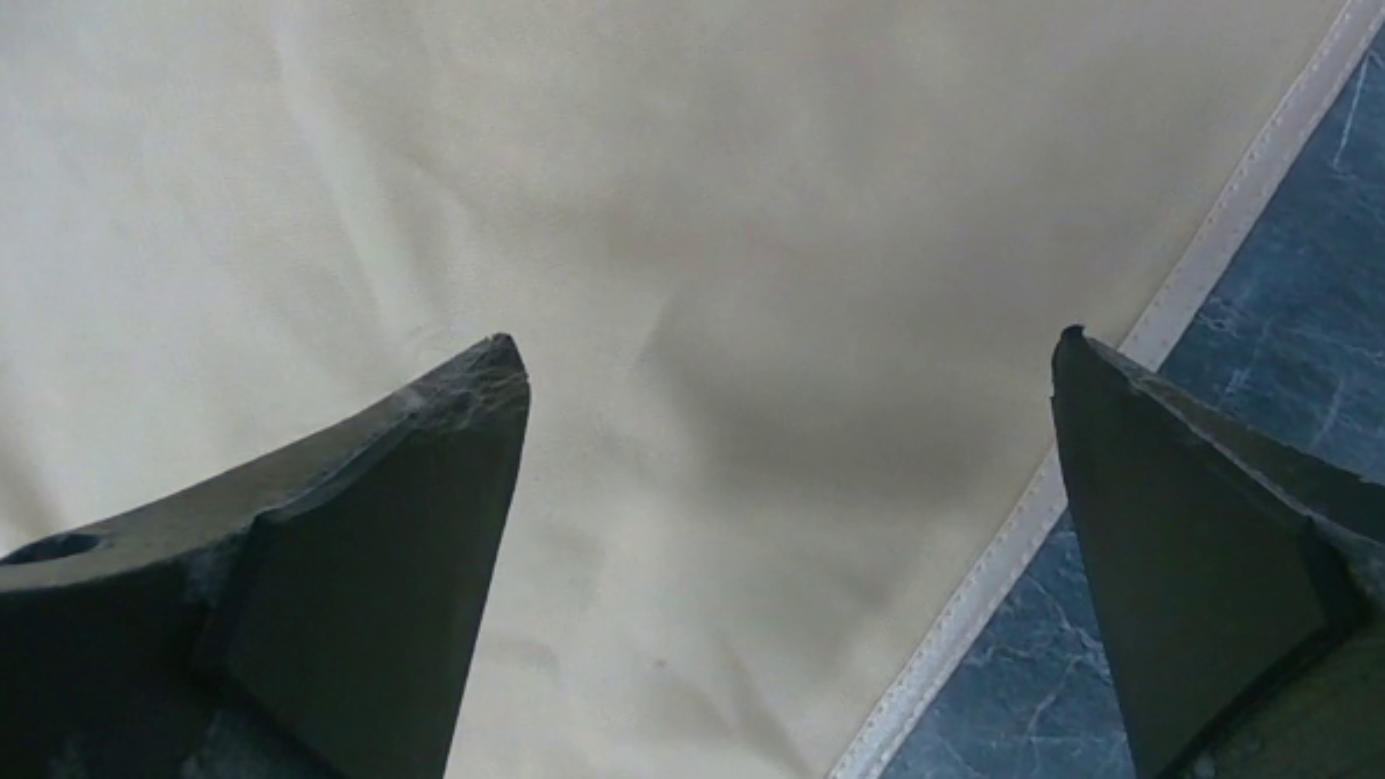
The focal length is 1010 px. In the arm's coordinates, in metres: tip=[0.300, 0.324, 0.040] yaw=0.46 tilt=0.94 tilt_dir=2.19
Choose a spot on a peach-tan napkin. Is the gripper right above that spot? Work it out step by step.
Peach-tan napkin: pixel (630, 33)
Where the gripper would land: (824, 346)
Gap right in the image: about -0.036 m
Gap up in the image: about 0.057 m
Image right, in the arm's axes = (cos(yaw), sin(yaw)) = (cos(0.46), sin(0.46)) = (0.896, 0.444)
Image up, in the arm's axes = (-sin(yaw), cos(yaw)) = (-0.444, 0.896)
Move = gap right * image right + gap up * image up = -0.036 * (0.896, 0.444) + 0.057 * (-0.444, 0.896) = (-0.058, 0.035) m
New position = tip + move = (0.300, 0.324) + (-0.058, 0.035) = (0.242, 0.359) m
Length of the move = sqrt((-0.058)^2 + 0.035^2) = 0.068 m
Lined up (within 0.02 m)? 0.068 >= 0.02, so no
